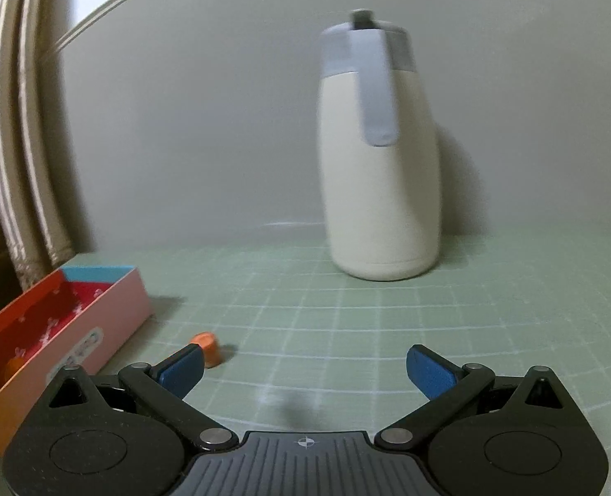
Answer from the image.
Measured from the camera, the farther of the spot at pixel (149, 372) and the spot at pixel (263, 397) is the spot at pixel (263, 397).
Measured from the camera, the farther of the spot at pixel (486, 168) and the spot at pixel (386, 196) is the spot at pixel (486, 168).
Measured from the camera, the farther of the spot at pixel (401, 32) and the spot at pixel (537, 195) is the spot at pixel (537, 195).
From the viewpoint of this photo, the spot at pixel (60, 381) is 6.3 centimetres away.
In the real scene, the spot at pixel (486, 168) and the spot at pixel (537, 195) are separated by 9.6 centimetres, point to point.
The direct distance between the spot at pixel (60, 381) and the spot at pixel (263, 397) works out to 15.0 centimetres.
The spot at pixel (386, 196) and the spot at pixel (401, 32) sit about 17.0 centimetres from each other.
